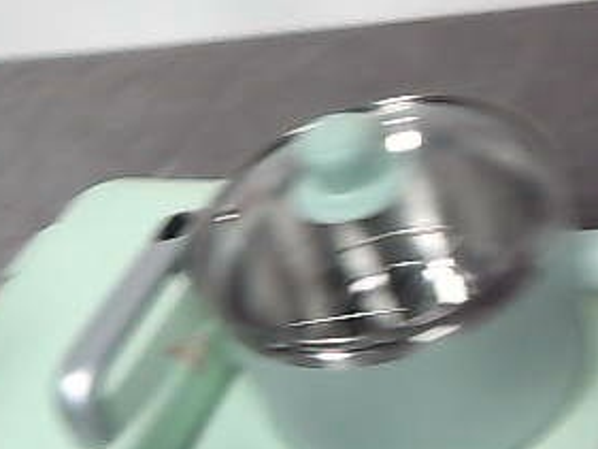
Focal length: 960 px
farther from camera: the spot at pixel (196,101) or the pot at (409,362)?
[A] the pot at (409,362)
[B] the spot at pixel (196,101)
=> [B]
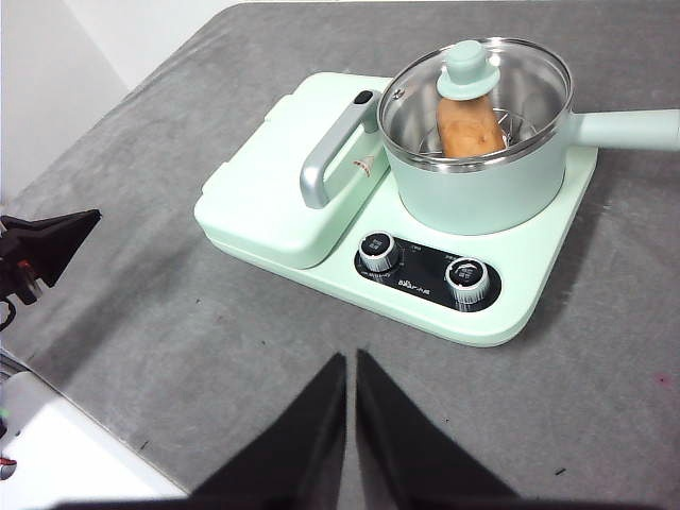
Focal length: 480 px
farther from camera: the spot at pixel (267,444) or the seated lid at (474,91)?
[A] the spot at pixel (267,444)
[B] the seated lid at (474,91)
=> [B]
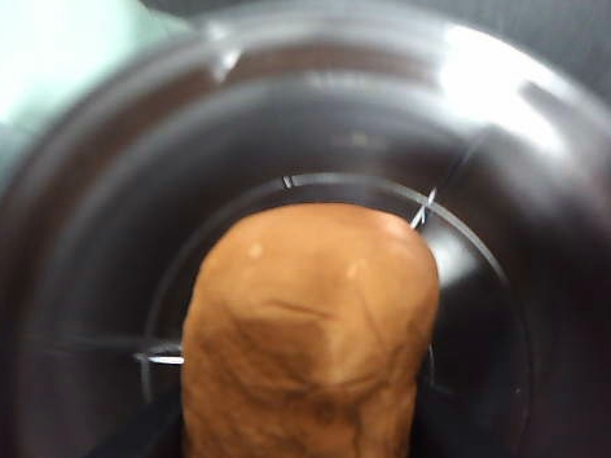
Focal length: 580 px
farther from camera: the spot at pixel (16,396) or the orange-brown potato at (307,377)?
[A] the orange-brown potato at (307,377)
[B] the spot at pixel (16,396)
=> [B]
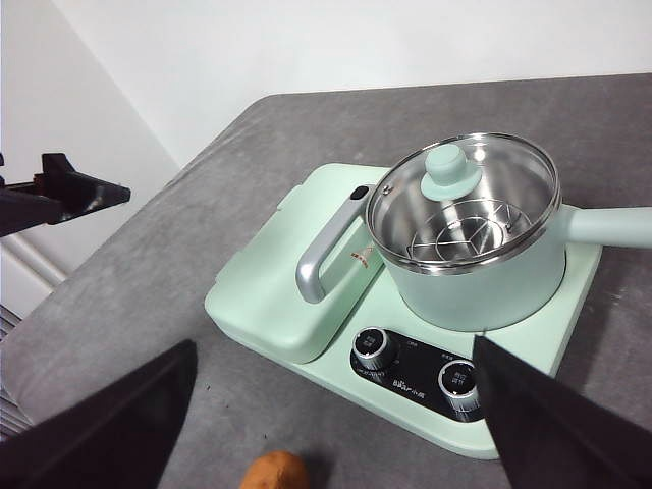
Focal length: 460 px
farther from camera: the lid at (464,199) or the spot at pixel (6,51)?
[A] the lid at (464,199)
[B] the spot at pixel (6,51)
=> [B]
